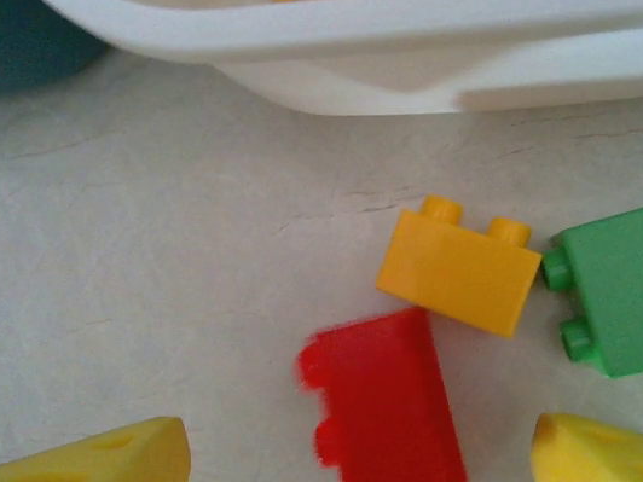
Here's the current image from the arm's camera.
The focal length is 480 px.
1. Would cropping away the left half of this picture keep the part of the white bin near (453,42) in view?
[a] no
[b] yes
[b] yes
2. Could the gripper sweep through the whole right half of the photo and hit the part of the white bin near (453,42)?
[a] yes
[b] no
[a] yes
